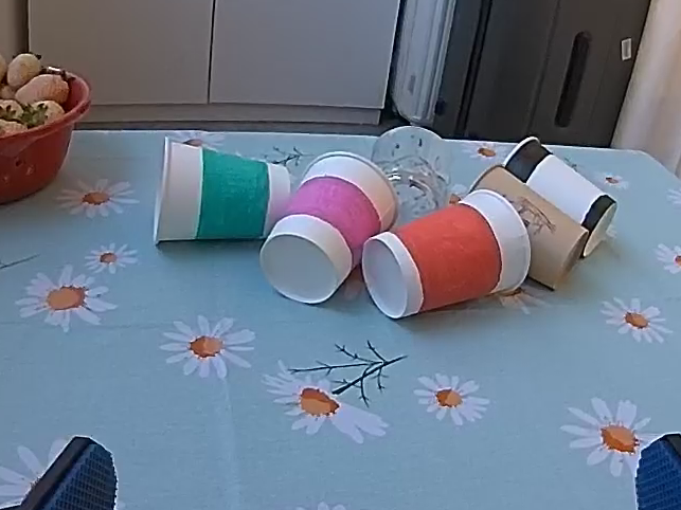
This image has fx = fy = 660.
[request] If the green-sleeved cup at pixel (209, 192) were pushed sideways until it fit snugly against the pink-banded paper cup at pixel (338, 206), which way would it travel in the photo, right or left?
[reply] Right
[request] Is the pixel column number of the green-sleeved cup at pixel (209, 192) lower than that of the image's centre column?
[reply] Yes
